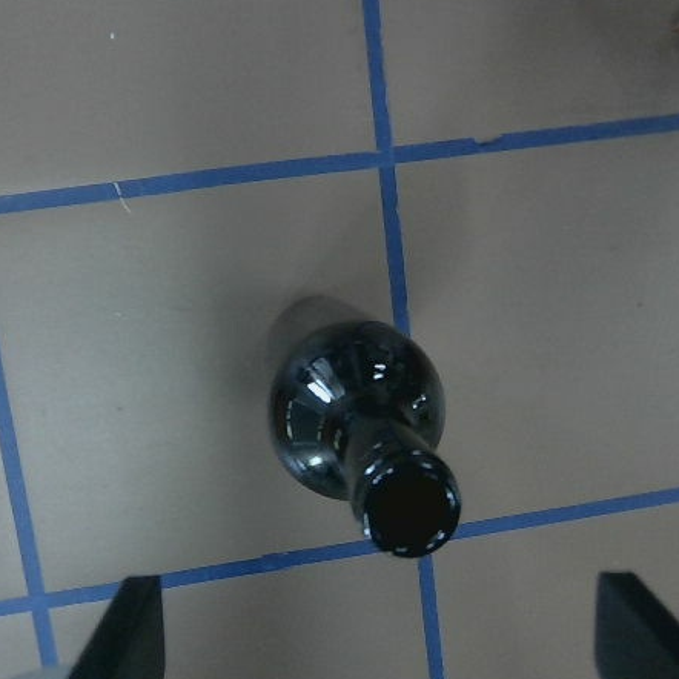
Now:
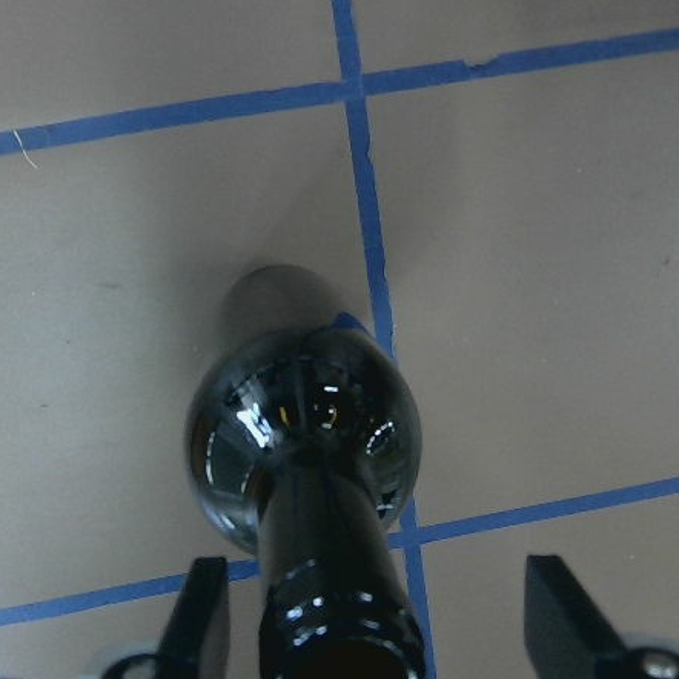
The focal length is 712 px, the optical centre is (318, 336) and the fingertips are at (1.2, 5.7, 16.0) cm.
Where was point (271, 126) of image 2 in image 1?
[318, 185]
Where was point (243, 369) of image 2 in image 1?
[309, 355]
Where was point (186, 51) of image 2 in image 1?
[254, 125]
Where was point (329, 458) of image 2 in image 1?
[382, 405]
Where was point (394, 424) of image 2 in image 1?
[426, 400]
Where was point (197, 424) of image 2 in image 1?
[278, 397]
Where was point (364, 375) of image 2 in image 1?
[405, 357]
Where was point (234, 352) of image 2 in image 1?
[299, 345]
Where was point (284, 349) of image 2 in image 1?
[341, 337]
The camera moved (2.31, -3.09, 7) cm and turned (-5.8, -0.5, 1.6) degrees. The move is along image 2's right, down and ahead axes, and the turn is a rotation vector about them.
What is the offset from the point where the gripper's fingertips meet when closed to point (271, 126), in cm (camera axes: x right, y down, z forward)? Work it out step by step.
In image 1: (318, 185)
Lens distortion: small
Corrected for the turn = (318, 185) rotated by (5.8, 0.5, -1.6) degrees = (319, 108)
Parallax in x = 319 - 271 = 48 px
Pixels from centre = 319 - 318 = 1 px
Depth = (focal length * move right - pixels from centre * move ahead) / parallax = (712 * 2.31 - 1 * 7) / 48 = (1644.72 - 7) / 48 = 1637.72 / 48 = 34.1 cm
Right of the camera = (x - centre x) * depth / focal length = (271 - 318) * 34.1 / 712 = -2.3 cm
Down from the camera = (y - centre y) * depth / focal length = (126 - 336) * 34.1 / 712 = -10.1 cm
From the fingertips = (right, down, depth) - fingertips = (-2.3, -10.1, 34.1) - (1.2, 5.7, 16.0) = (-3.5, -15.8, 18.1) cm
Between the fingers? no
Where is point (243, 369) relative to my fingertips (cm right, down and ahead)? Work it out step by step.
In image 1: (309, 355)
Lens distortion: small
Corrected for the turn = (309, 355) rotated by (5.8, 0.5, -1.6) degrees = (315, 283)
Parallax in y = 283 - 369 = -86 px
Pixels from centre = 283 - 336 = -53 px
Depth = (focal length * move down - pixels from centre * move ahead) / parallax = (712 * (-3.09) - (-53) * 7) / (-86) = (-2200.08 - (-371)) / (-86) = -1829.08 / (-86) = 21.3 cm
Right of the camera = (x - centre x) * depth / focal length = (243 - 318) * 21.3 / 712 = -2.2 cm
Down from the camera = (y - centre y) * depth / focal length = (369 - 336) * 21.3 / 712 = 1.0 cm
From the fingertips = (right, down, depth) - fingertips = (-2.2, 1.0, 21.3) - (1.2, 5.7, 16.0) = (-3.4, -4.7, 5.3) cm
Between the fingers? no
